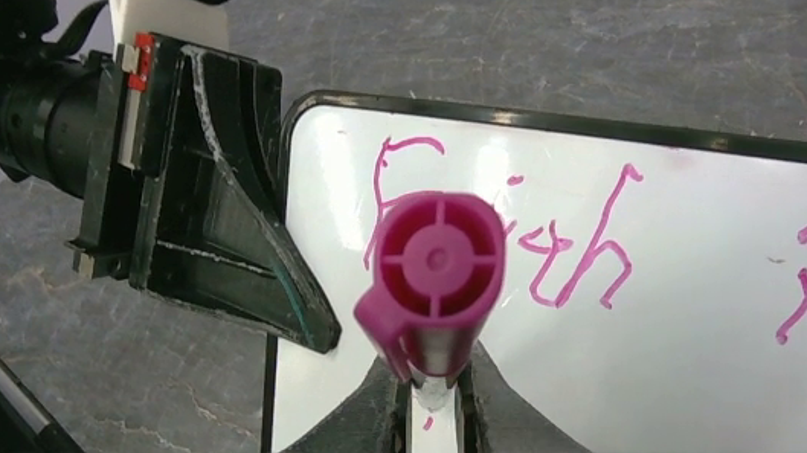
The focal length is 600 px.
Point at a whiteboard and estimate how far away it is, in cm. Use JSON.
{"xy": [710, 298], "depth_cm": 17.5}
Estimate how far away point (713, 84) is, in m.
0.376
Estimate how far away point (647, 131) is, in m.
0.178
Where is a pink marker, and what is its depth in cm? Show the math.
Pixel: (438, 267)
Edges: (374, 269), (494, 304)
Span in pixels = sqrt((494 - 374)^2 + (304 - 269)^2) = 125 px
True span: about 1.3 cm
Distance = focal length * true span / span in pixels = 600 * 1.3 / 125 = 6.2 cm
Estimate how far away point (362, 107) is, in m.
0.220
